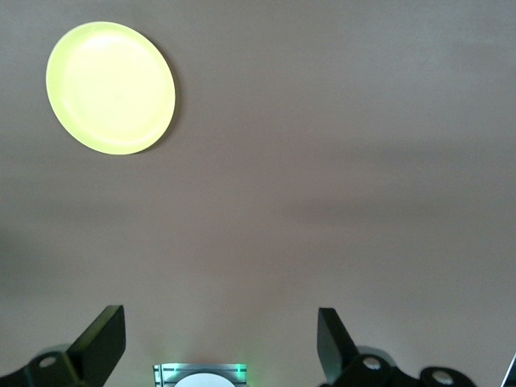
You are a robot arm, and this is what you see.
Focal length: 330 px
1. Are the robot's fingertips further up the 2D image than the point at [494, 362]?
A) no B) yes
B)
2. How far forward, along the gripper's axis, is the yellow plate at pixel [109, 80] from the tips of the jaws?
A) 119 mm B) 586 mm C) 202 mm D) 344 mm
D)
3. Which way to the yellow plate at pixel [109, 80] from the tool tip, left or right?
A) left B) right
A)
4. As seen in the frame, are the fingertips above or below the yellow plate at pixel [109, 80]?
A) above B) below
B)
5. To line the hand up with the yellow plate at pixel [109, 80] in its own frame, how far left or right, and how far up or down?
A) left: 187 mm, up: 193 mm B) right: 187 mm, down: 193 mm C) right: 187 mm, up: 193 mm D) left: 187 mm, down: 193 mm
A)
